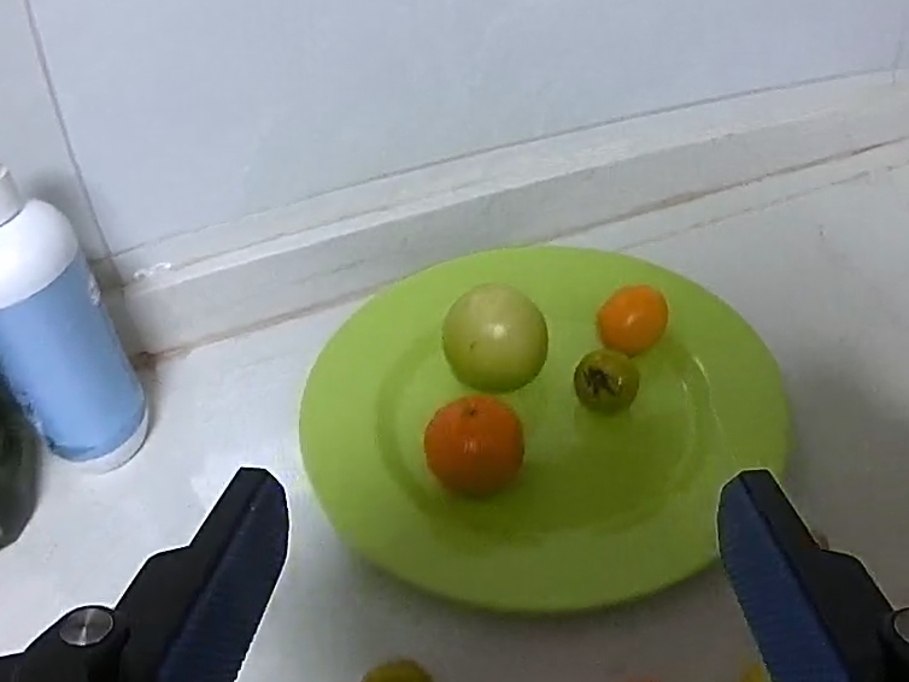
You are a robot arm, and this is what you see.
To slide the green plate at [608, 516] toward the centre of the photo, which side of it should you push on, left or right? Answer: right
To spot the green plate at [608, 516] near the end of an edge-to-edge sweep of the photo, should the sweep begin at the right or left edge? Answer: left
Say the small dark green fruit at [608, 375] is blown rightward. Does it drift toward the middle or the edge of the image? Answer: the edge
